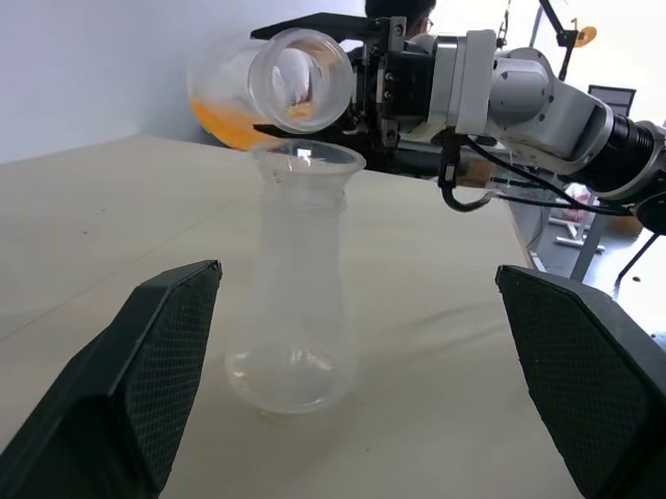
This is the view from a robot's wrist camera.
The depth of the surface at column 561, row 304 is 0.076 m.
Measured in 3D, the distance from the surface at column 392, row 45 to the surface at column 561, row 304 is 0.200 m.
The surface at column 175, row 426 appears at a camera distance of 0.072 m.
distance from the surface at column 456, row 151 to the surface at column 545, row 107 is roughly 0.069 m
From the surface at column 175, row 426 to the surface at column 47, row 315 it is 0.297 m.
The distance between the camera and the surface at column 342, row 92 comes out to 0.233 m.
